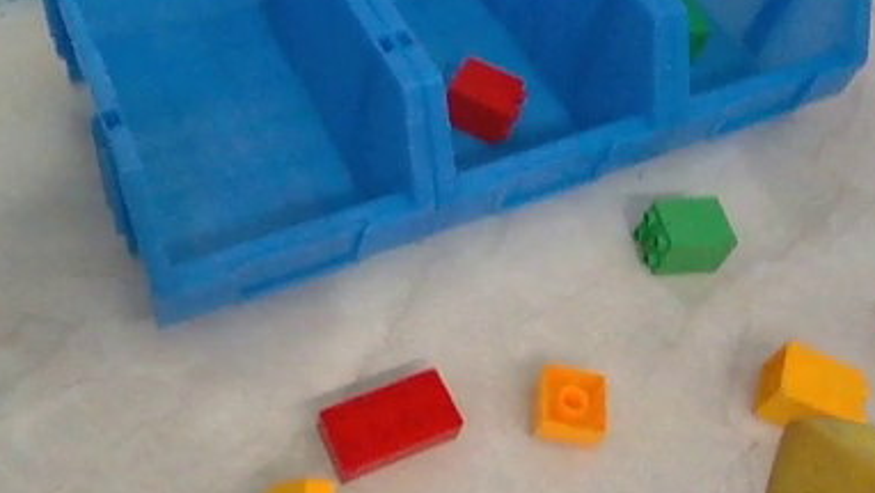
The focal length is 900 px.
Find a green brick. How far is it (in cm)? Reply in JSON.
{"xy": [686, 235], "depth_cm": 49.1}
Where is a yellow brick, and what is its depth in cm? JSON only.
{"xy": [805, 384], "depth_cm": 44.0}
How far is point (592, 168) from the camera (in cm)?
51.5
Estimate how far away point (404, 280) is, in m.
0.500
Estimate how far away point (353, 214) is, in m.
0.461
